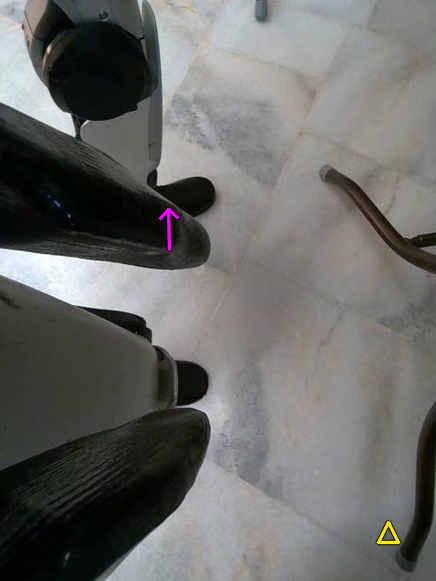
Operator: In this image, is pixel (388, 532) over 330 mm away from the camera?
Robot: Yes.
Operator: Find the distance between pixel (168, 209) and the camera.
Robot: 72 mm.
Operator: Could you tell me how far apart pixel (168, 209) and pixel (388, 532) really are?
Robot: 679 mm.
